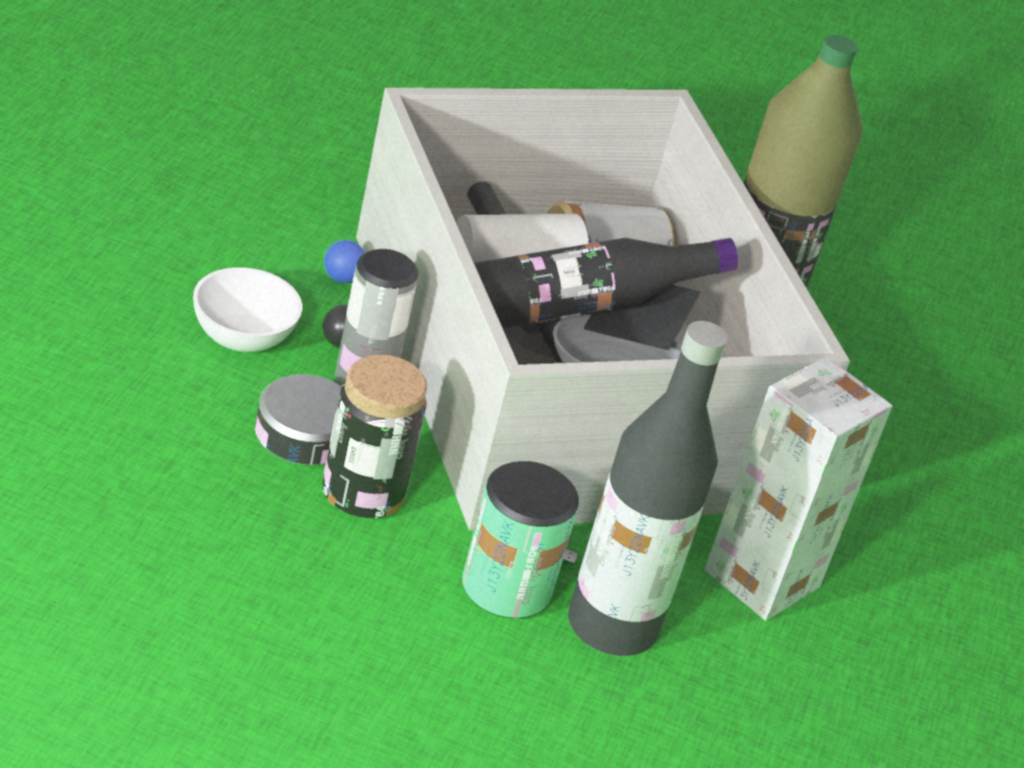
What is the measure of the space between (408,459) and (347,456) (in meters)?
0.050

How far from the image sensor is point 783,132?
2.011 meters

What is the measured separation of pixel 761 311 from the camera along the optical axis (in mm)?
1996

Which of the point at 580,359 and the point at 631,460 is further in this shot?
the point at 580,359

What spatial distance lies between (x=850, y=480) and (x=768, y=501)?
0.068 m

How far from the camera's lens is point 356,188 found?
2.216 m

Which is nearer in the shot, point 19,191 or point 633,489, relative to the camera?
point 633,489

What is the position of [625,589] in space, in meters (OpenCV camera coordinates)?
(0.088, 0.159, 1.749)

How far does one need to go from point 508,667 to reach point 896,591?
36.8 cm

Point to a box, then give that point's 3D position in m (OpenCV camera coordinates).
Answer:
(796, 486), at (0.224, 0.081, 1.781)

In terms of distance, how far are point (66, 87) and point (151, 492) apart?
587mm

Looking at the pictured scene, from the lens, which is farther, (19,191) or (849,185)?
(849,185)

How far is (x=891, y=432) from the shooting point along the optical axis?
2087 millimetres

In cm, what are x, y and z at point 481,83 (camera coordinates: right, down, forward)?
(-3.3, -32.1, 241.1)

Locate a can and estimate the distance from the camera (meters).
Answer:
[298, 418], 1.884 meters

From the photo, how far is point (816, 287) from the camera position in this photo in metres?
2.243

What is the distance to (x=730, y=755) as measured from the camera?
5.698 feet

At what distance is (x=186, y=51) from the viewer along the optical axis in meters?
2.344

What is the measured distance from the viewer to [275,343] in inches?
77.72
